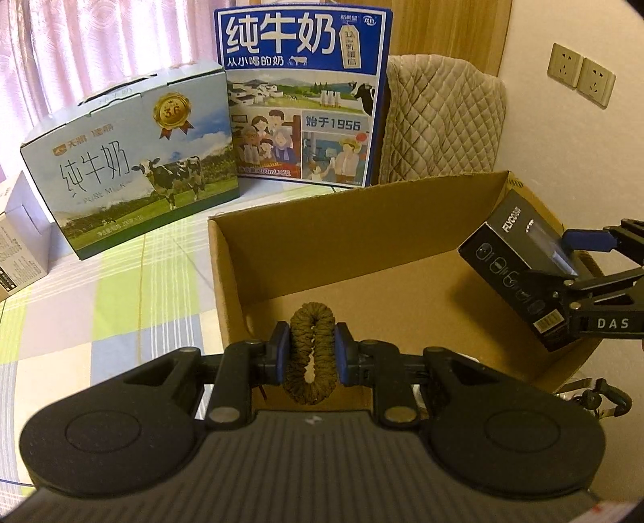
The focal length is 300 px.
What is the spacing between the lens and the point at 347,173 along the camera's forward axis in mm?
442

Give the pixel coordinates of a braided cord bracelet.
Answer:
(312, 342)

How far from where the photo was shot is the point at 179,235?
387 mm

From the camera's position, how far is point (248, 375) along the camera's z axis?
0.078 metres

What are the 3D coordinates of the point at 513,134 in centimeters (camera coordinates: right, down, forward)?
(51.5, -31.5, 60.3)

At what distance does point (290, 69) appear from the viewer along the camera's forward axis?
0.333 meters

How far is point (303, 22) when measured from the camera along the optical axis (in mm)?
283

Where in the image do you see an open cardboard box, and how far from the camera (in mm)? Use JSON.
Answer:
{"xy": [362, 250], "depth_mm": 311}

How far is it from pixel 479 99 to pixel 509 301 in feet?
1.823

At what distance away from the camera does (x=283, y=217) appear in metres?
0.242

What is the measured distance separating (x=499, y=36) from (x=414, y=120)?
1.234 ft

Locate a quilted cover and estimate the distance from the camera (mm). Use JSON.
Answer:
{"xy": [443, 121], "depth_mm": 529}

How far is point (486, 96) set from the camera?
0.530 metres

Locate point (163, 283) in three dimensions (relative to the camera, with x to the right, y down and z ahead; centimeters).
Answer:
(-18.3, 3.3, 33.3)

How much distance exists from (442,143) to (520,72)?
0.316 metres

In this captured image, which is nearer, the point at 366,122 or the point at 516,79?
the point at 366,122

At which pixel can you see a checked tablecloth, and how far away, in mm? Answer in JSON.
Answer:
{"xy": [121, 282], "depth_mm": 330}

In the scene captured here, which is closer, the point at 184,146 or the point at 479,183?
the point at 479,183

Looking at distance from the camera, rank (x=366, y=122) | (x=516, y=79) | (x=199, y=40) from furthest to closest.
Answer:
(x=199, y=40) → (x=516, y=79) → (x=366, y=122)

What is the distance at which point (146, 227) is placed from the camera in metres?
0.383

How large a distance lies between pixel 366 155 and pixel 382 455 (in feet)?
1.359
